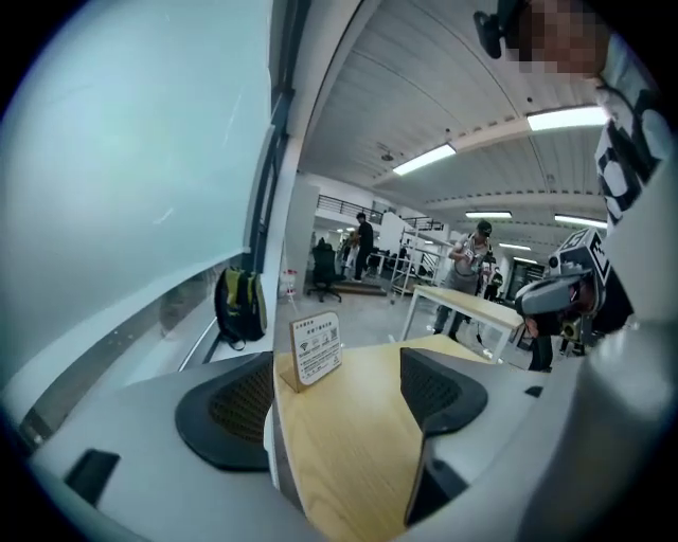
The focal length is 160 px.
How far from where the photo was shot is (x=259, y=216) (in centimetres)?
135.8

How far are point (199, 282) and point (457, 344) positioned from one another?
1252 millimetres

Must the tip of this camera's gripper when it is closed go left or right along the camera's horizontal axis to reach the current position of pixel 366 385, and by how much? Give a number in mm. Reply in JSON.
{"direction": "right", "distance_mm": 49}

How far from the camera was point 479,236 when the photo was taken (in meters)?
1.549

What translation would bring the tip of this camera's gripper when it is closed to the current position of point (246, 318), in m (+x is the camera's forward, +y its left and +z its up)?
(0.645, 0.483, -0.168)

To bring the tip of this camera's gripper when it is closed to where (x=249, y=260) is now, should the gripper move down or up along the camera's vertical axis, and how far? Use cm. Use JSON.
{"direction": "up", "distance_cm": 19.1}

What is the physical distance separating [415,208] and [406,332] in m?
4.126

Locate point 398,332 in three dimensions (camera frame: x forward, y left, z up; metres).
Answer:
(2.096, -0.857, -0.805)

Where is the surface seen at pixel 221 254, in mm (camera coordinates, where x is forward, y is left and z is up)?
(849, 703, 129)

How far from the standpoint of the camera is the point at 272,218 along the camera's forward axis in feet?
7.200

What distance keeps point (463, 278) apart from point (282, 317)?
236.1 cm

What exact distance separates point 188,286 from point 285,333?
1.128m

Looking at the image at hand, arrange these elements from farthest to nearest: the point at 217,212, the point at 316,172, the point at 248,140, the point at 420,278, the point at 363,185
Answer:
the point at 420,278 > the point at 363,185 > the point at 316,172 > the point at 248,140 > the point at 217,212

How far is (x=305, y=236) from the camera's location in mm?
2413

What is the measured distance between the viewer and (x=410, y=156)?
7.658ft

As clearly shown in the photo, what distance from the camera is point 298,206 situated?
2294 mm

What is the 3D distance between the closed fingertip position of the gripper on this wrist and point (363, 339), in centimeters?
185.4

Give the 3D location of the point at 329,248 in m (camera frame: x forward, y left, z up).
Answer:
(3.344, 0.162, 0.579)

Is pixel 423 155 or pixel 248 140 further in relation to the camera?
pixel 423 155

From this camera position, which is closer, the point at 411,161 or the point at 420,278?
the point at 411,161

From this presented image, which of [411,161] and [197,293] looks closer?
[197,293]

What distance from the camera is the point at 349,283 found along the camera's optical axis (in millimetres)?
3878

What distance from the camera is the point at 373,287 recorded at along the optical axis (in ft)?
13.288

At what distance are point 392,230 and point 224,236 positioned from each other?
15.290 ft

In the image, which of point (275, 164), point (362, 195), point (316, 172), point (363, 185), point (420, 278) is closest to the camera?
point (275, 164)

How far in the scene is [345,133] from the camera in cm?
213.6

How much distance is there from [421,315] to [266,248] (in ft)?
10.137
